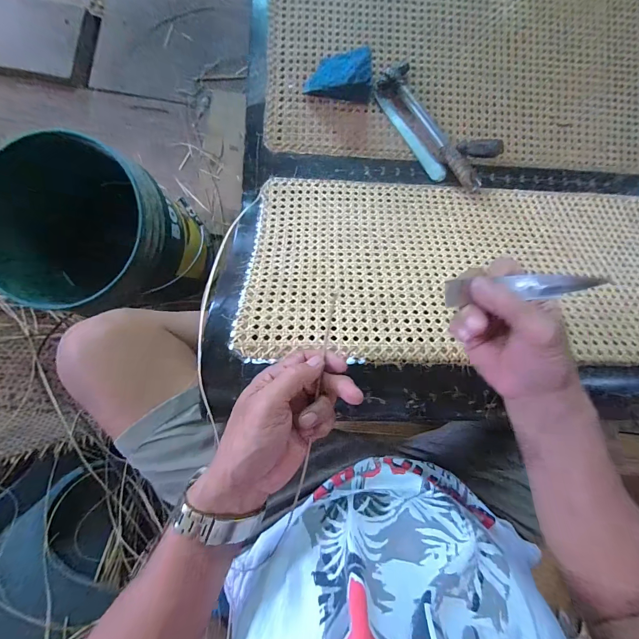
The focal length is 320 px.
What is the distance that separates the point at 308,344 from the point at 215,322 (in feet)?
0.354

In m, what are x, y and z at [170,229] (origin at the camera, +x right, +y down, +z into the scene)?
(-0.279, -0.172, 0.615)

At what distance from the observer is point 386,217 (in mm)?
469

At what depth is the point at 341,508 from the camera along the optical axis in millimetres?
329

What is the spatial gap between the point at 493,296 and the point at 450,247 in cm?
22.5

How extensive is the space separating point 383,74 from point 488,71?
18.6cm

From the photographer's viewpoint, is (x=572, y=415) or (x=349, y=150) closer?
(x=572, y=415)

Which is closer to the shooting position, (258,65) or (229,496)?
(229,496)

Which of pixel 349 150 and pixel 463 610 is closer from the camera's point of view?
pixel 463 610

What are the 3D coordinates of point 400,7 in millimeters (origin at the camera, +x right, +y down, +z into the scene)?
(135, -521, 504)

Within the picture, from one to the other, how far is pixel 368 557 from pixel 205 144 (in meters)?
0.941

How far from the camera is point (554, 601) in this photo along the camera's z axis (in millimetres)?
383

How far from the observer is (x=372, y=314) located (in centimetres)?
38.3

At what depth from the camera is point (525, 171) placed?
0.503 m

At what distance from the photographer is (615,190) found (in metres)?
0.502

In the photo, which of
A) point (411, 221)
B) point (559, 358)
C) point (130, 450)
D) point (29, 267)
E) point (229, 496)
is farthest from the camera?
point (29, 267)

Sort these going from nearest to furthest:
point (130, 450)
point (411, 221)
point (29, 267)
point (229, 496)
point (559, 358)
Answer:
point (559, 358) < point (229, 496) < point (130, 450) < point (411, 221) < point (29, 267)

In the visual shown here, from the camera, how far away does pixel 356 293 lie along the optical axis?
1.309ft

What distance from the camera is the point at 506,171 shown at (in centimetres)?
50.4

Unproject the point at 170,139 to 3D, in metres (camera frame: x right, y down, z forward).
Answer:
(-0.390, -0.478, 0.852)

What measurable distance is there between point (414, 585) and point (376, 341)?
218 mm

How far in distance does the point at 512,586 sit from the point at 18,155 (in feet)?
2.931

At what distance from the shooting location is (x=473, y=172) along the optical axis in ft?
1.616
